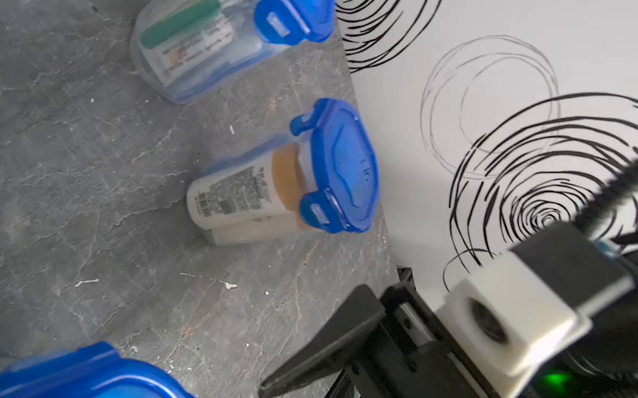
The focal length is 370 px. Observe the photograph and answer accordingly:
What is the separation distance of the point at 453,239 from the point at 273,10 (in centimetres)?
57.5

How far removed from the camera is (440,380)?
0.599ft

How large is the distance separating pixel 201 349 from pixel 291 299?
0.14m

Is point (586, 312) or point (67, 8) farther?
point (67, 8)

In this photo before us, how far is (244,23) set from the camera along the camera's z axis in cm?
24.9

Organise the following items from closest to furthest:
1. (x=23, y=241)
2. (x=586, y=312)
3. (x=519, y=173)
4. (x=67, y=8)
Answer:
(x=586, y=312) → (x=23, y=241) → (x=67, y=8) → (x=519, y=173)

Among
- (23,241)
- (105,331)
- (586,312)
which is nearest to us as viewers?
(586,312)

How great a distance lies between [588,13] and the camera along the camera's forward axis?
1.865ft

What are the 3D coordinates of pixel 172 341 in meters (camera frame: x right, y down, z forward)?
(-0.119, 0.108, 0.271)

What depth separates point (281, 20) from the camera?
0.23 metres

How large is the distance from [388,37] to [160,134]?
491 mm

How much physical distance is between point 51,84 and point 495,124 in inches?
23.89

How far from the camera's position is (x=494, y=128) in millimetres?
640

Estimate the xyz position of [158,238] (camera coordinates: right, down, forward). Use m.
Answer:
(-0.130, 0.030, 0.279)

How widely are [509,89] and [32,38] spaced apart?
61.2 cm

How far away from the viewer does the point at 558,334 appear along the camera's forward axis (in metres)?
0.13

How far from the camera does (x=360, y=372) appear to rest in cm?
22.6

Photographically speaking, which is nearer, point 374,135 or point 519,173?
point 519,173

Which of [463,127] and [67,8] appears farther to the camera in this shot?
[463,127]

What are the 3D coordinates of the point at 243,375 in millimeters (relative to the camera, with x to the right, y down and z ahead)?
(-73, 160, 327)

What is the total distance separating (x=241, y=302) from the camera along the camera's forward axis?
0.34 meters

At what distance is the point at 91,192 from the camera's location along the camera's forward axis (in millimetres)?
242

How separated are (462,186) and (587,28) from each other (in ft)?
0.80
